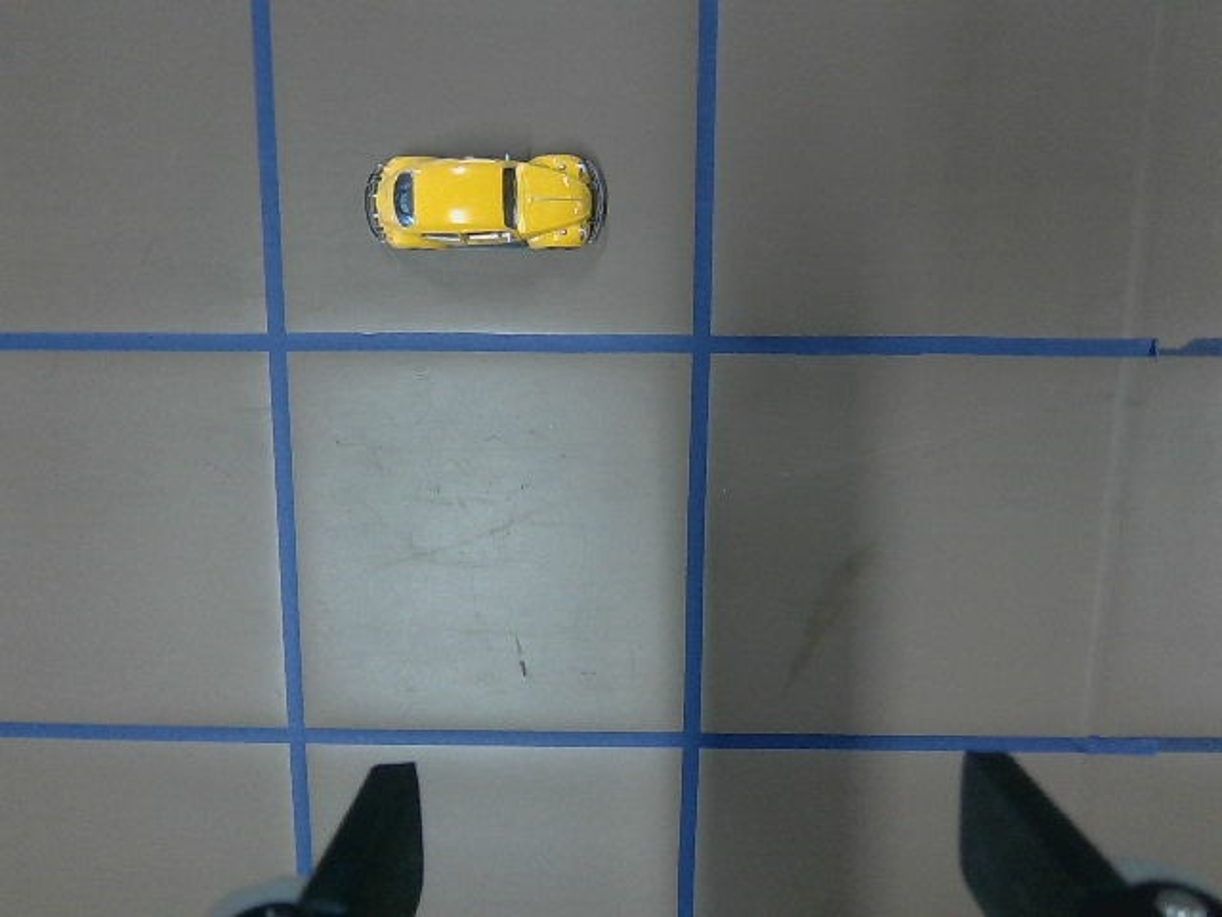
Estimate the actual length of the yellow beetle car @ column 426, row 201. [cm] 12.9
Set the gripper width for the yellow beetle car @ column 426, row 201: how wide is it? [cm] 4.3
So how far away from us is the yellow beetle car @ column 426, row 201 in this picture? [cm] 45.2
